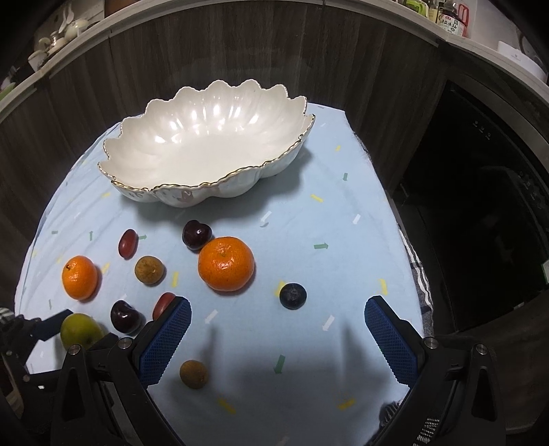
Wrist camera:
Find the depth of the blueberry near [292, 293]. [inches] The depth is 6.6 inches.
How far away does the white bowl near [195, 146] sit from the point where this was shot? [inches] That's 11.1 inches.
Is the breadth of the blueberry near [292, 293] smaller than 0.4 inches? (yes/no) No.
